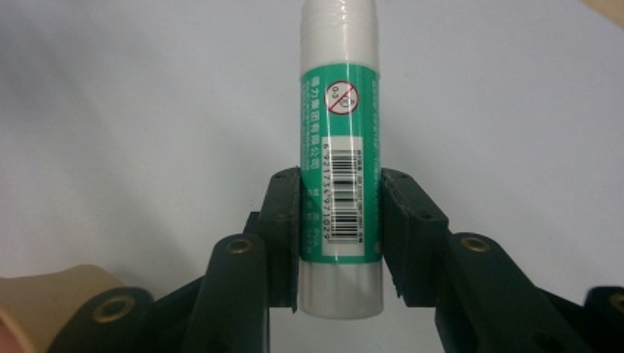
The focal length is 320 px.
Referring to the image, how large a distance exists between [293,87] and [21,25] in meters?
0.198

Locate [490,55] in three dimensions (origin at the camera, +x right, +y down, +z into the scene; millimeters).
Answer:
(120, -81, 213)

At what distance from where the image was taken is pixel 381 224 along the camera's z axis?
8.9 centimetres

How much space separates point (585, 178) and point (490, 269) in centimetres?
17.5

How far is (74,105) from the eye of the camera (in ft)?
0.664

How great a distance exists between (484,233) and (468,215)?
1.2 centimetres

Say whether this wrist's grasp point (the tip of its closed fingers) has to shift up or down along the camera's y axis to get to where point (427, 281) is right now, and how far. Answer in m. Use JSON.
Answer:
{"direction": "down", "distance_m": 0.018}

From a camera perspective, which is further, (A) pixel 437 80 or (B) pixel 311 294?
(A) pixel 437 80

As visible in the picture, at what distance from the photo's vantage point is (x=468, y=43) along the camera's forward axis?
0.710 feet

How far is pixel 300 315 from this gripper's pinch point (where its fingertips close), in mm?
82

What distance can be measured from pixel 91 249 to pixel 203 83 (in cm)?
11.7

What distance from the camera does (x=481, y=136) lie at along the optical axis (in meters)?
0.194

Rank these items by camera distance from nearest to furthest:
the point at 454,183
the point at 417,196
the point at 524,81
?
the point at 417,196
the point at 454,183
the point at 524,81

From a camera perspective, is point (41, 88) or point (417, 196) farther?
point (41, 88)

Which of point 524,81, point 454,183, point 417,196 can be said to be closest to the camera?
point 417,196

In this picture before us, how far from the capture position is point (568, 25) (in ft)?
0.724

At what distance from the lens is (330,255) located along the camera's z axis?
83 millimetres

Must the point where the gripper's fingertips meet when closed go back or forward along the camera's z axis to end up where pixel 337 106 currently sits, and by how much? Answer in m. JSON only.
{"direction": "back", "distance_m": 0.033}

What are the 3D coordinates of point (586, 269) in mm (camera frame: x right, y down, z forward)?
(146, 50, 168)

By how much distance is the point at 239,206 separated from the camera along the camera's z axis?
18.0cm

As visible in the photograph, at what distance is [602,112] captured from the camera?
198 millimetres

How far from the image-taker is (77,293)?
0.382 feet

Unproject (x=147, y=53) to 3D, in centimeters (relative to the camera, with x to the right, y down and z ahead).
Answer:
(-11.0, -8.3, 21.5)

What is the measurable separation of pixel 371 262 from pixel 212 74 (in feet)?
0.569

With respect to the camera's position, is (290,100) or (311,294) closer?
(311,294)

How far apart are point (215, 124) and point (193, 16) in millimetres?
89

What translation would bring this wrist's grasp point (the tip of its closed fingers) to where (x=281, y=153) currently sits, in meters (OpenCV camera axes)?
(-0.026, -0.020, 0.078)
